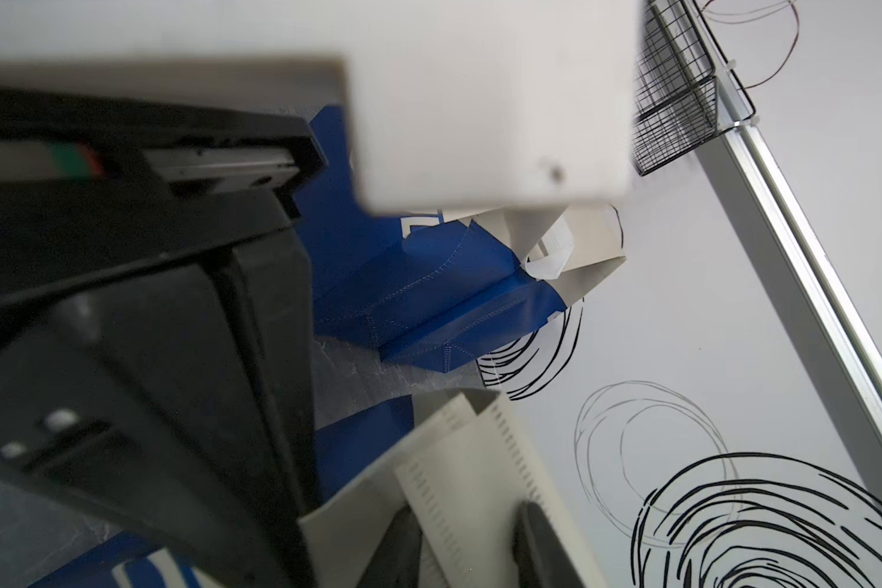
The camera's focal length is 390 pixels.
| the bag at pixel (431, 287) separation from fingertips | 0.242 metres |
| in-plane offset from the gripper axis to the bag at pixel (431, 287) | 0.034 metres to the left, then 0.052 metres down |
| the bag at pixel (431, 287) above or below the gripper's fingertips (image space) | above |
